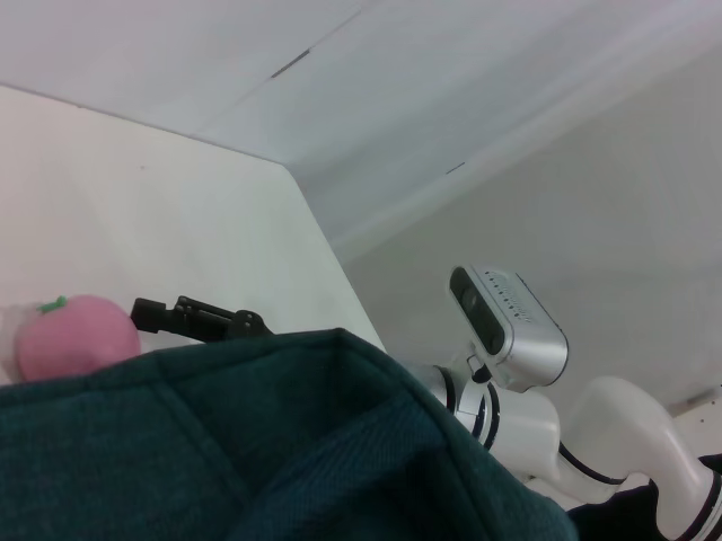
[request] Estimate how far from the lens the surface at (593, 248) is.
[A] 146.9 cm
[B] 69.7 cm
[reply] A
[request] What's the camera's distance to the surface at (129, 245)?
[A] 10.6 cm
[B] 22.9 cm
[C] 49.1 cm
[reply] C
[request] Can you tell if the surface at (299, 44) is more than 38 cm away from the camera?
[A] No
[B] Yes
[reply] B
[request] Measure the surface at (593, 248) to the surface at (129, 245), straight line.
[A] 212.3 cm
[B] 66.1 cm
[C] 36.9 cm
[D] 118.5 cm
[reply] D
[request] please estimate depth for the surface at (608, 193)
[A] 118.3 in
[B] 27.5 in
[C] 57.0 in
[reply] C
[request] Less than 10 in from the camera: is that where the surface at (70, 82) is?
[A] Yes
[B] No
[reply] B
